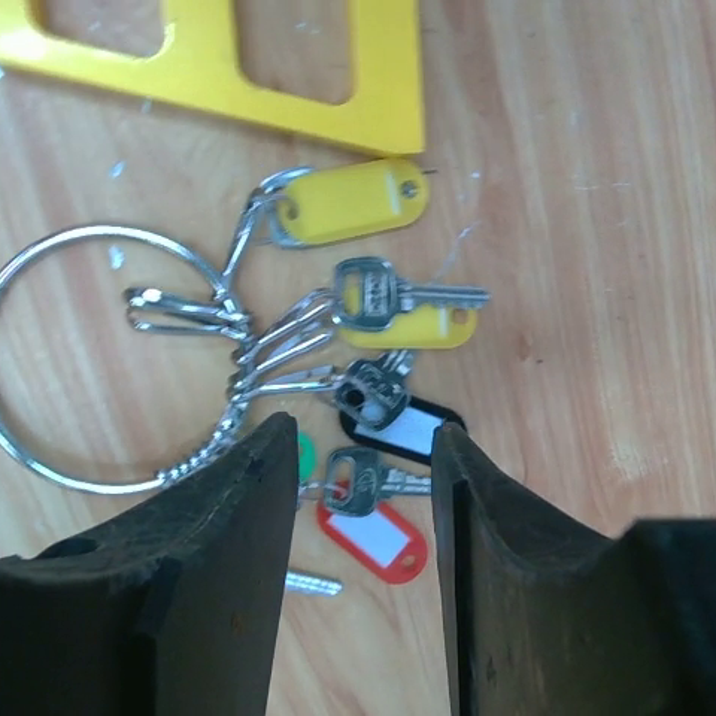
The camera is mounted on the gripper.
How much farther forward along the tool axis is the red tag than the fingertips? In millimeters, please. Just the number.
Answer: 16
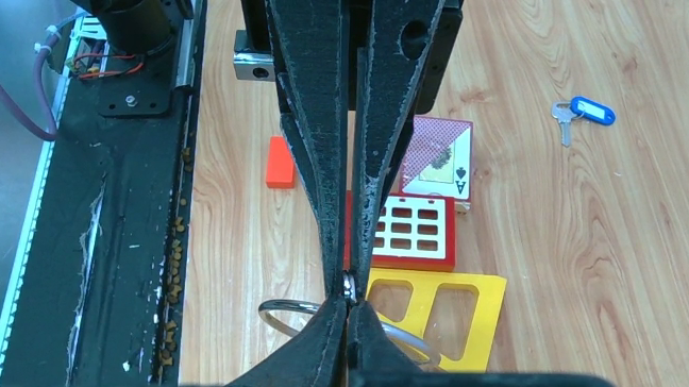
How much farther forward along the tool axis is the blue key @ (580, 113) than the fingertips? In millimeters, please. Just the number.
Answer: 326
